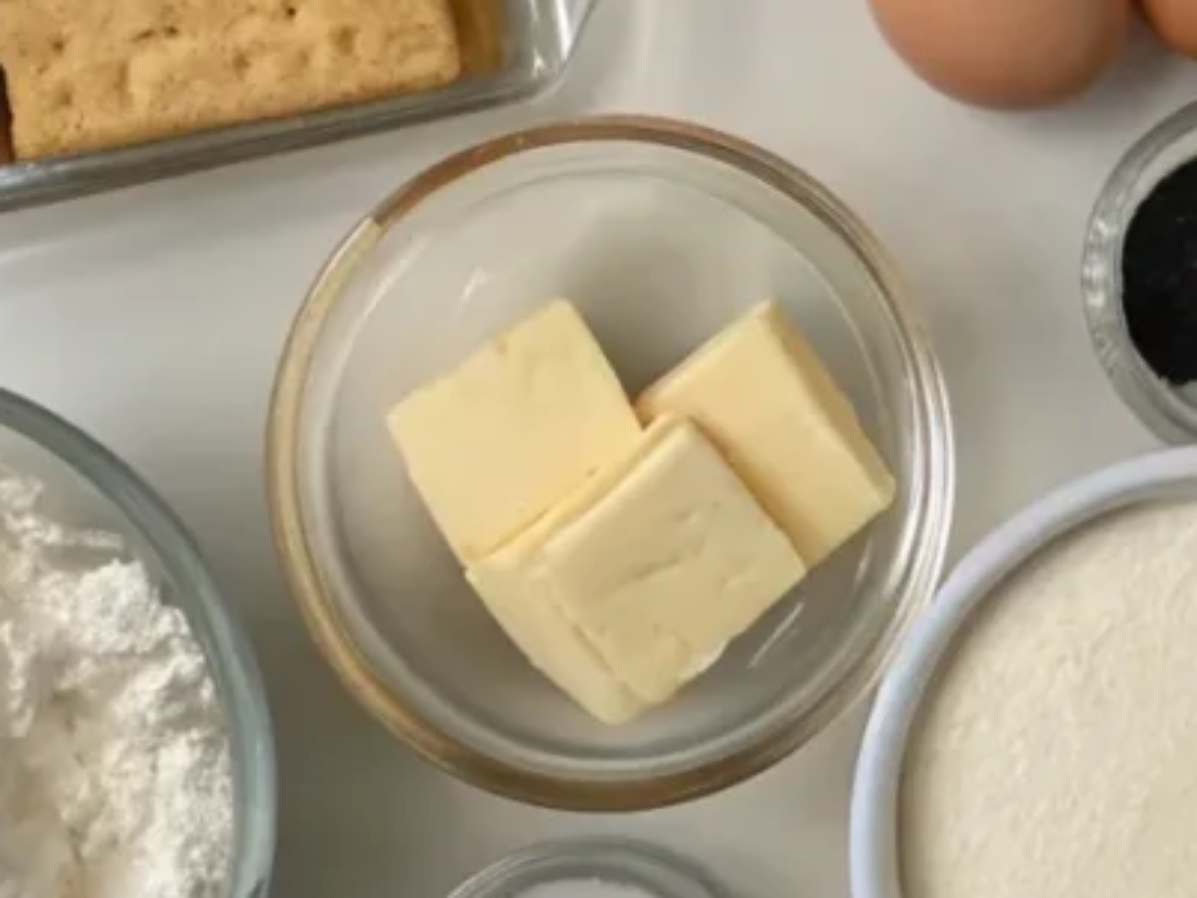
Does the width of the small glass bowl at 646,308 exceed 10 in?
No
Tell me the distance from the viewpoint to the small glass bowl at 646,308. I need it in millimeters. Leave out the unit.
691
